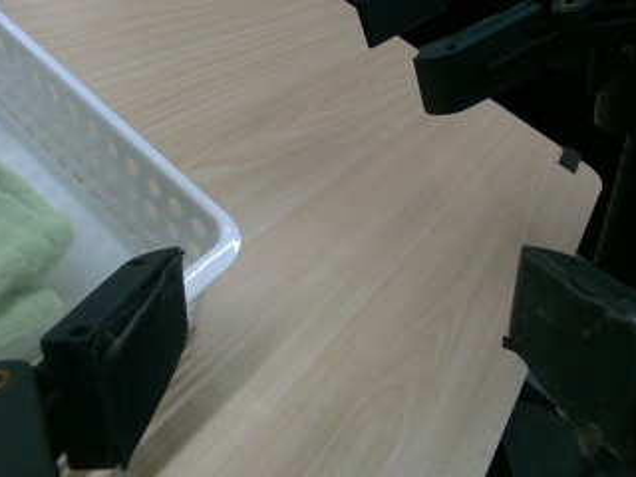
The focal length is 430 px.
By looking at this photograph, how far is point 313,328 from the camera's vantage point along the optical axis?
0.254 metres

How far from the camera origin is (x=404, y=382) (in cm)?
25.1

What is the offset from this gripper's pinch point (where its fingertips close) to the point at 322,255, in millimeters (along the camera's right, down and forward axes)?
(-6, 4, 176)

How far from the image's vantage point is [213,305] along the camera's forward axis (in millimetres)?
243

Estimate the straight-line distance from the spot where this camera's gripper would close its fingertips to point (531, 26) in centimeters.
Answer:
10.0

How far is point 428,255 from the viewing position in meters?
0.321

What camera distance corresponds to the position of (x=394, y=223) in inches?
12.99

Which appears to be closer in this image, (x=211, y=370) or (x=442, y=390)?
(x=211, y=370)

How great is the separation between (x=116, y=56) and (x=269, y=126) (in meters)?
0.135

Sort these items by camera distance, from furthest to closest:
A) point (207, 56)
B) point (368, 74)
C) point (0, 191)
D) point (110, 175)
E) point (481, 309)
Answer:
1. point (368, 74)
2. point (207, 56)
3. point (481, 309)
4. point (110, 175)
5. point (0, 191)

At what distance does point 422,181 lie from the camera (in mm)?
371

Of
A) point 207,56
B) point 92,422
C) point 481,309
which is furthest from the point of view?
point 207,56

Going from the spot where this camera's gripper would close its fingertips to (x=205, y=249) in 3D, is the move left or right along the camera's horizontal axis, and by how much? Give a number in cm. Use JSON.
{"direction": "left", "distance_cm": 5.9}

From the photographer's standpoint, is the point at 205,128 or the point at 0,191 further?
the point at 205,128

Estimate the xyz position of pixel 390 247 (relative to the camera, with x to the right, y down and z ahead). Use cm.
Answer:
(5.3, 0.7, 31.3)

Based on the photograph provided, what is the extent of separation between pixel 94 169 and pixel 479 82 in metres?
0.188

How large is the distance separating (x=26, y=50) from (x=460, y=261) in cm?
29.7

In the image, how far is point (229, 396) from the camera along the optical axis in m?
0.216

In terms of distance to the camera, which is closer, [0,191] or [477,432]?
[0,191]

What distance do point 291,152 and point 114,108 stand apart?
0.435 ft

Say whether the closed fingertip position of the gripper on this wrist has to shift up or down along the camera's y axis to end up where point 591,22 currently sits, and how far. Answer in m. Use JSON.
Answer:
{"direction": "up", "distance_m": 0.079}

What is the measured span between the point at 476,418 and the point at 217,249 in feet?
0.609

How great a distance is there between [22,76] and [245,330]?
0.178 metres

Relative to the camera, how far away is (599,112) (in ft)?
0.732

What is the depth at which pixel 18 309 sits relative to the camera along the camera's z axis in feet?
0.609

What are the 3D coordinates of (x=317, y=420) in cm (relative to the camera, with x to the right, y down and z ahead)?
(0.0, 9.4, 22.3)

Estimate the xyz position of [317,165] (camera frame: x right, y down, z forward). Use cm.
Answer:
(-0.1, -5.7, 34.2)
